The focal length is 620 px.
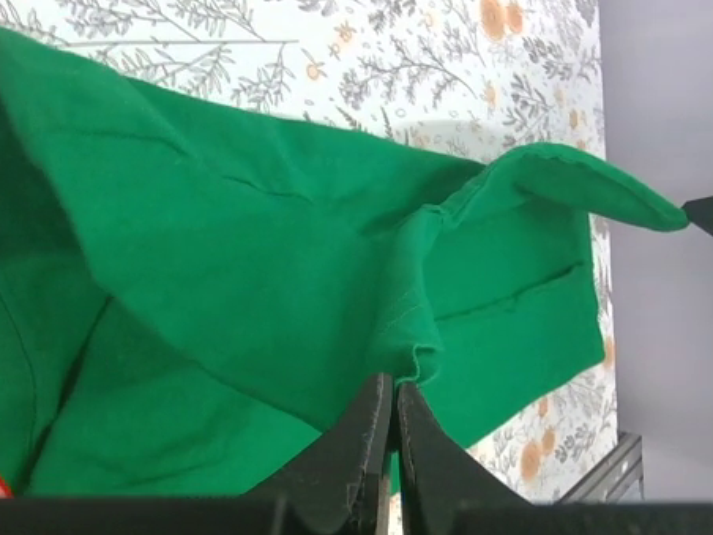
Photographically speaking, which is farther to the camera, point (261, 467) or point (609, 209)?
point (609, 209)

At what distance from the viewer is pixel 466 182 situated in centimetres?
46.6

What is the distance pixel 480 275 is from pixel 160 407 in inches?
11.53

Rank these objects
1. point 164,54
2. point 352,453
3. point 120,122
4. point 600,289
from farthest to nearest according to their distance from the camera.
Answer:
1. point 600,289
2. point 164,54
3. point 120,122
4. point 352,453

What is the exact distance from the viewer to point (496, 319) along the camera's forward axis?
0.521 metres

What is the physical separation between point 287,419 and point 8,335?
0.485 feet

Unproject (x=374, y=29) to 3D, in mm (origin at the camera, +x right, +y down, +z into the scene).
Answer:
(13, -157, 421)

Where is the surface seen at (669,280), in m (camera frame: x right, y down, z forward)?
(0.380, 0.015, 0.726)

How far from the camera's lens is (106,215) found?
0.247 meters

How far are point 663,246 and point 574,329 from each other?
0.646 feet

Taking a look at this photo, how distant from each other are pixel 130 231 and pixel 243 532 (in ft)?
0.782

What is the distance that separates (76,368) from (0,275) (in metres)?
0.049

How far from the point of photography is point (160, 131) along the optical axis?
273 millimetres

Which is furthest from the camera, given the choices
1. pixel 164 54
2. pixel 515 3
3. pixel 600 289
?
pixel 600 289

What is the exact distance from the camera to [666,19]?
2.265 ft

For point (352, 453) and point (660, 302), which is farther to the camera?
point (660, 302)

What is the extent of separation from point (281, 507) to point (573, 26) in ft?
2.343

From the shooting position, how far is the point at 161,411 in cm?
29.0

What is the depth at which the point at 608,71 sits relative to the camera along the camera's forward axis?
739 mm

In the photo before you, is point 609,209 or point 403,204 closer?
point 403,204

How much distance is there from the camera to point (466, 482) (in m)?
0.081

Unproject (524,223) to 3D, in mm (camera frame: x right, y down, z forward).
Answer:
(150, -39, 547)

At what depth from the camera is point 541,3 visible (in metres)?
0.602
